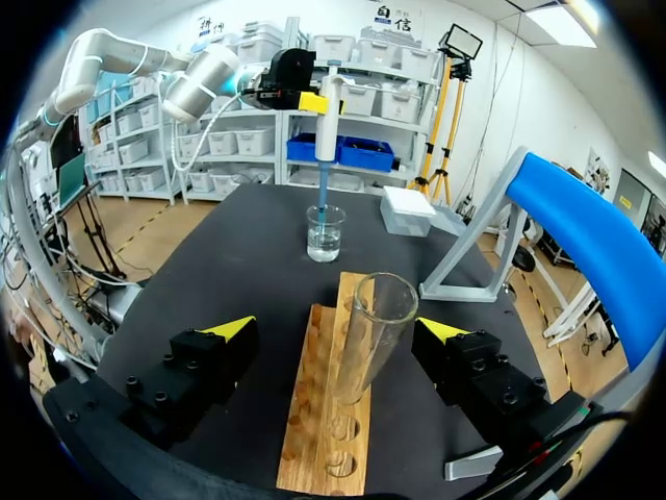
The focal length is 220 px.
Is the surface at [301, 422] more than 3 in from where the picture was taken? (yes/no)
Yes

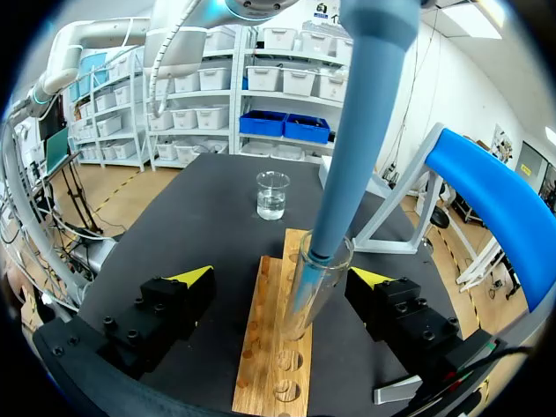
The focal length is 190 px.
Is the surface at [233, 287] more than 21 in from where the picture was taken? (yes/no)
No

